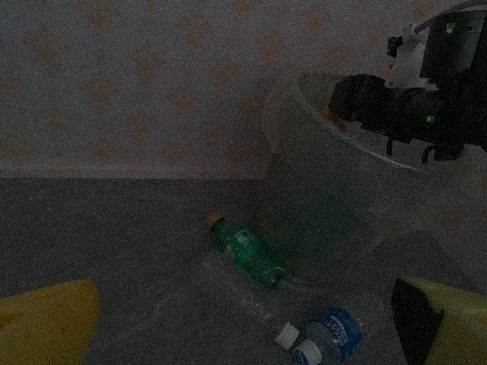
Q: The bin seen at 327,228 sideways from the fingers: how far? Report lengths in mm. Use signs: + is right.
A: +114
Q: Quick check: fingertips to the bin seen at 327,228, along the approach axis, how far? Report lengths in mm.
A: 272
